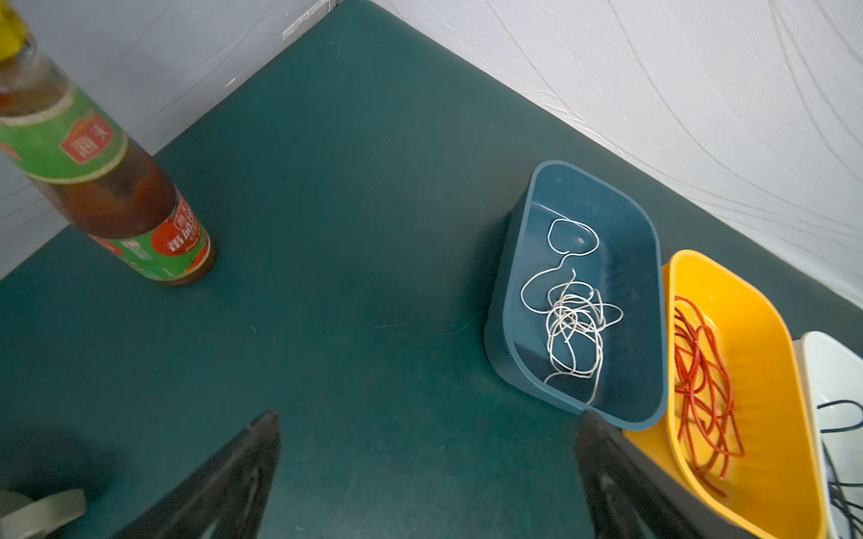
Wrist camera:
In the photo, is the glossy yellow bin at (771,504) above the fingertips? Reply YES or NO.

NO.

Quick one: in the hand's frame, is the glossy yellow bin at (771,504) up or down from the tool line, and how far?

The gripper's vertical error to the glossy yellow bin at (771,504), expressed in its own frame, is 23.1 centimeters down.

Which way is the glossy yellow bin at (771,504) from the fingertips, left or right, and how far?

That's 32.4 centimeters to the right.

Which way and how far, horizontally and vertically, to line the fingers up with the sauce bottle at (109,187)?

Approximately 16.6 centimeters to the left and 4.9 centimeters up.

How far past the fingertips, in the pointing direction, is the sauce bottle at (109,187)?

Approx. 9.4 centimeters.

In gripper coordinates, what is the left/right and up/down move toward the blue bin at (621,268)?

To line the gripper up with the blue bin at (621,268) in its own frame, it should move 23.5 centimeters to the right and 8.3 centimeters down.

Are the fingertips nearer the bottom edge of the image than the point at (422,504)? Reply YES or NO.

NO.

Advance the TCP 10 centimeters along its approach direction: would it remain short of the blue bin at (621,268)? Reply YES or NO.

YES

